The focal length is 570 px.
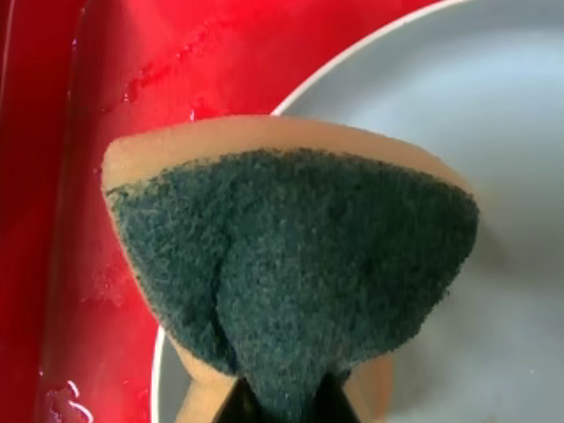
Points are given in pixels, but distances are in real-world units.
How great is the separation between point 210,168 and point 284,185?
0.01 metres

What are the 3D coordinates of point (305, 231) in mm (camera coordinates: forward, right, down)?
(81, 3, 3)

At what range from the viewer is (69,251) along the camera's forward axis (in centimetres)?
13.7

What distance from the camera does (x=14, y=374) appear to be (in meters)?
0.13

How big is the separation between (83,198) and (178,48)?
42 mm

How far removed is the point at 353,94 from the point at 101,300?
7.8 cm

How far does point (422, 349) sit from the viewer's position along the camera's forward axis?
0.15 m

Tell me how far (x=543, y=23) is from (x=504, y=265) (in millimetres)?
61

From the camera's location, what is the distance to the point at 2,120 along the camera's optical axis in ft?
0.39

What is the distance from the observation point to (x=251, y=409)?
7.9 centimetres

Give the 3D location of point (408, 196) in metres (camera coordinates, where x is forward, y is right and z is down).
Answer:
(0.085, 0.019, -0.002)

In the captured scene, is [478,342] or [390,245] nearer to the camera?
[390,245]

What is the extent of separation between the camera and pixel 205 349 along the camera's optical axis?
8.4 cm

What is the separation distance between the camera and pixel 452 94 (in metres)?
0.14

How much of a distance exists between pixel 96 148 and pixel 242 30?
0.04 meters

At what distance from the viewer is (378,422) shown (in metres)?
0.15

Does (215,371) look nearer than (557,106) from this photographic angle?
Yes

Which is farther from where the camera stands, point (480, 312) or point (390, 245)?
point (480, 312)

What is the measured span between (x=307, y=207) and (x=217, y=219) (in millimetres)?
13

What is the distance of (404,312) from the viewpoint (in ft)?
0.29

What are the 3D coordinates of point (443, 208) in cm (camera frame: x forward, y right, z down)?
(8.8, 2.5, 0.0)
